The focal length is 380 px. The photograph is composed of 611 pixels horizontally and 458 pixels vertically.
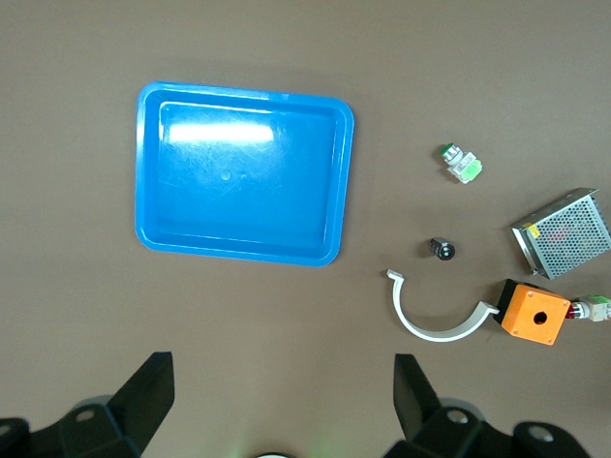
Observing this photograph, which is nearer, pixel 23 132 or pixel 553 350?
pixel 23 132

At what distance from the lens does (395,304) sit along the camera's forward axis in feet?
2.060

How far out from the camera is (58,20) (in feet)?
1.901

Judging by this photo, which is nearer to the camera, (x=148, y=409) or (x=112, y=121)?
(x=148, y=409)

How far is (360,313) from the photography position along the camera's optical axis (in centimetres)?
65.5

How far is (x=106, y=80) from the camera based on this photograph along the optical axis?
594mm

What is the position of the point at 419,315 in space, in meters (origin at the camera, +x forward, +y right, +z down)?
(0.653, 0.200, 0.151)

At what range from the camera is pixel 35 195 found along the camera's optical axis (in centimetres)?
63.0

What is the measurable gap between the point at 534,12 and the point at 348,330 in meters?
0.581

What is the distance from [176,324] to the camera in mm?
667

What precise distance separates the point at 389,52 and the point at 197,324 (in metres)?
0.554

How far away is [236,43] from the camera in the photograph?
57.9 centimetres

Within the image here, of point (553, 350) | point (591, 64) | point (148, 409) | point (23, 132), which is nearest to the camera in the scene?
point (148, 409)

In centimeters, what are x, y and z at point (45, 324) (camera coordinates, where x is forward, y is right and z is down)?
(67.2, -47.1, 17.3)

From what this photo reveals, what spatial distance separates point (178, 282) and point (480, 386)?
57.6cm

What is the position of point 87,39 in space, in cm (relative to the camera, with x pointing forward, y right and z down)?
(58.3, -33.9, -29.5)

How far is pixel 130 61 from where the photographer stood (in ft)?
1.928

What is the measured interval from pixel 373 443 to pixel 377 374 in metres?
0.147

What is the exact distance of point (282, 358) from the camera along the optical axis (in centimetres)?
67.4

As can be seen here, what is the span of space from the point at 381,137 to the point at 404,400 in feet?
1.694

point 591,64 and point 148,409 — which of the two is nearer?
point 148,409

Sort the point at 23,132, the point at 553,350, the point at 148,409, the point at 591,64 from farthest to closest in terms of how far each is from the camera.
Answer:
the point at 553,350
the point at 23,132
the point at 591,64
the point at 148,409

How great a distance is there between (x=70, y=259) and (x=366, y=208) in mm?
518
